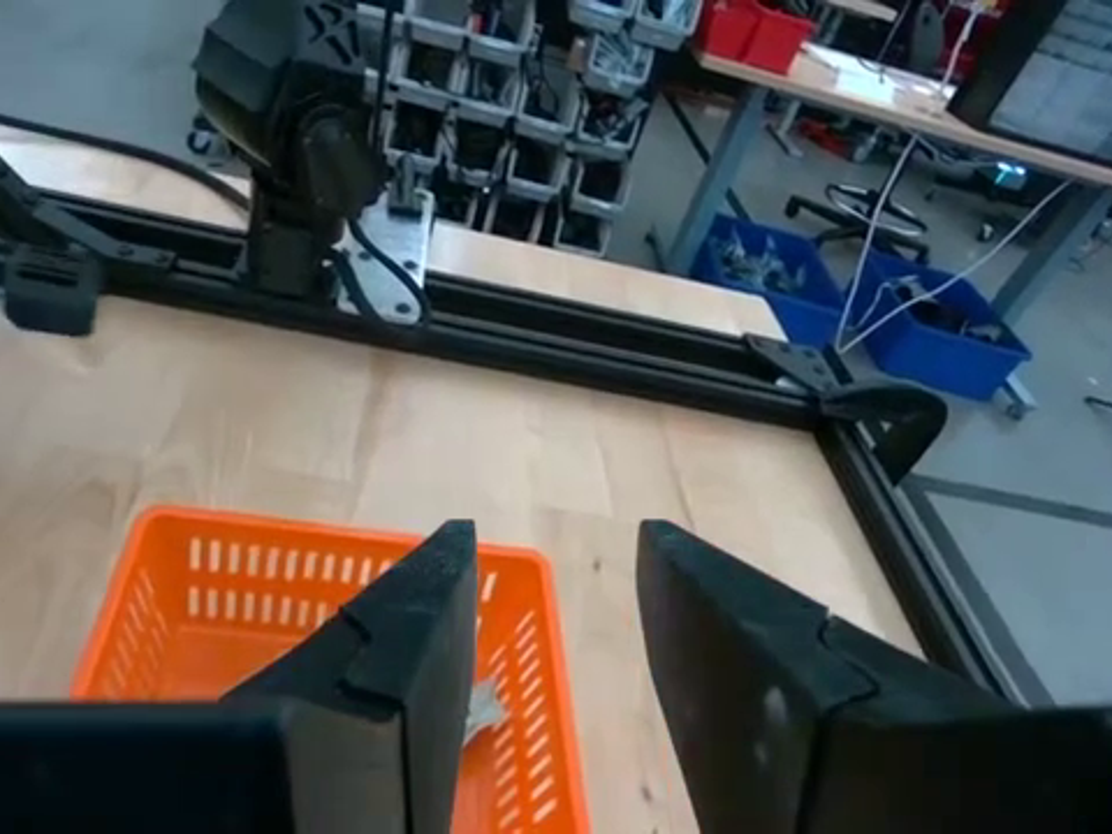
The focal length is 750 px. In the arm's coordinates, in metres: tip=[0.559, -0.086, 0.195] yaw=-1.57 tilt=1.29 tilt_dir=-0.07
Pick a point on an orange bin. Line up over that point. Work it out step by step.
Orange bin: at (232, 580)
Where the gripper would land: below the picture
Gap right in the picture ≈ -0.070 m
Gap up in the picture ≈ 0.113 m
Picture right, in the arm's axes = (cos(yaw), sin(yaw)) = (cos(-1.57), sin(-1.57)) = (0.001, -1.000)
Picture up, in the arm's axes = (-sin(yaw), cos(yaw)) = (1.000, 0.001)
Move = gap right * picture right + gap up * picture up = -0.070 * (0.001, -1.000) + 0.113 * (1.000, 0.001) = (0.113, 0.070) m
Goal = tip + move = (0.559, -0.086) + (0.113, 0.070) = (0.672, -0.016) m
Length of the move = sqrt(0.113^2 + 0.070^2) = 0.133 m
Already lined up (within 0.02 m)? 0.133 >= 0.02, so no
